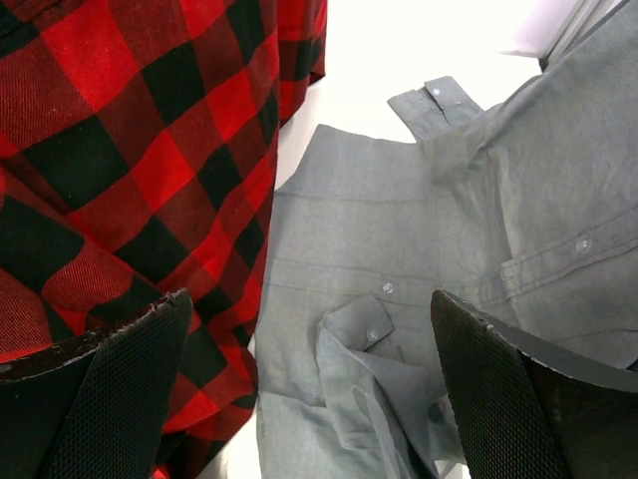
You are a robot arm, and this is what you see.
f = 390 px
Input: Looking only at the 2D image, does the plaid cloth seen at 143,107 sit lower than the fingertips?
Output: no
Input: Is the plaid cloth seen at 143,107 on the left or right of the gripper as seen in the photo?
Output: left
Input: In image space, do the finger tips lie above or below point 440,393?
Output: above
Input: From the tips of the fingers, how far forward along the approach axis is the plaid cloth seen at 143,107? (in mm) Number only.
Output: 120
